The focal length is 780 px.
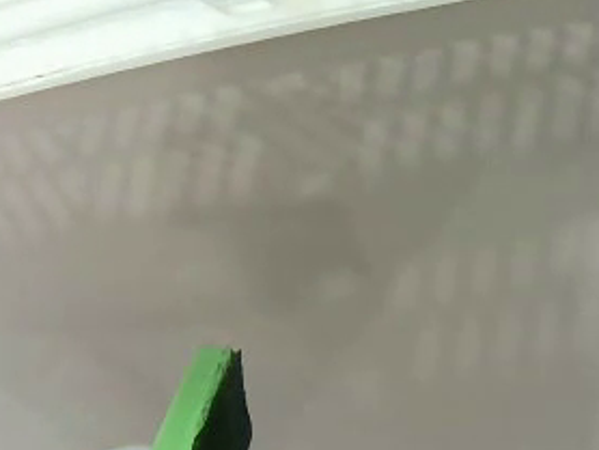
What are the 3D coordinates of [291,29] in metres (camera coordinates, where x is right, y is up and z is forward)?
(-0.003, 0.056, 0.221)

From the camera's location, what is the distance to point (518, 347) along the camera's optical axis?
223 mm

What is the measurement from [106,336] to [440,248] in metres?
0.110

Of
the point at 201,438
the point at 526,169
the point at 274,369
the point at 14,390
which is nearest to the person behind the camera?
the point at 201,438

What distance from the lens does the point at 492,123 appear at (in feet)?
0.713

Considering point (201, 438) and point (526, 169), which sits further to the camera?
point (526, 169)

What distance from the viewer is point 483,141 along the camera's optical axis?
0.218 metres

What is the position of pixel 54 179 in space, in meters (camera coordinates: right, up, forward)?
(-0.080, 0.013, 0.246)

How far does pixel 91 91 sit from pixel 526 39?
0.135 meters

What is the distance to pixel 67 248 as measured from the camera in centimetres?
24.8

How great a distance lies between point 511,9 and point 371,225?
75 mm

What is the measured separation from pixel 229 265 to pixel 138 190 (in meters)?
0.037

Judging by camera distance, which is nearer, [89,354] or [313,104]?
[313,104]

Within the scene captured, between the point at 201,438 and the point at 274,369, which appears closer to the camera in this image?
the point at 201,438

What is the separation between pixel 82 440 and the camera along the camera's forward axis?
254 millimetres

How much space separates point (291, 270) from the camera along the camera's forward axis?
0.766ft

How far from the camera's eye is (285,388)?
0.238 m

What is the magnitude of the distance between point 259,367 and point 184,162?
0.066 m

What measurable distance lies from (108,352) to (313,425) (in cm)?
7.0

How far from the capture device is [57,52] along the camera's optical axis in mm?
207

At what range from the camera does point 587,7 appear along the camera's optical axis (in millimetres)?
208

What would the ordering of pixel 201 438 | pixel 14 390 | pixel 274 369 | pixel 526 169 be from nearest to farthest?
pixel 201 438
pixel 526 169
pixel 274 369
pixel 14 390

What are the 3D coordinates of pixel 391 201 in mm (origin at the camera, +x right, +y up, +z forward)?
(26, 7, 225)
